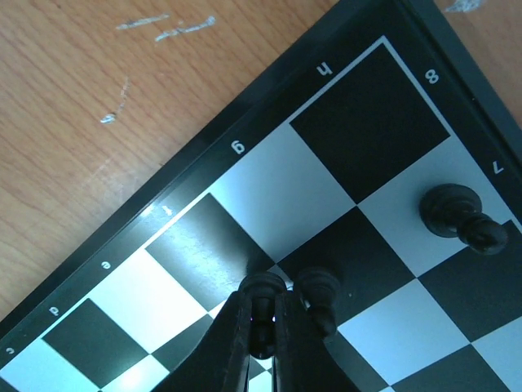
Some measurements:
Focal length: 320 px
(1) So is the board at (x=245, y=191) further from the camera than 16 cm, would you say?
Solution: no
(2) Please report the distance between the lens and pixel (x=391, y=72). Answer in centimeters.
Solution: around 8.3 cm
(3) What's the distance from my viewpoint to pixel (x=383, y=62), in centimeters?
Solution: around 8.3 cm
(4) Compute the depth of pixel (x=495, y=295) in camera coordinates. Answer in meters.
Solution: around 0.099 m
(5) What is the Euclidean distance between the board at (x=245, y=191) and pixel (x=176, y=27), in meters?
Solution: around 0.057 m
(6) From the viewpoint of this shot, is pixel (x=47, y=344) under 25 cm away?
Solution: yes
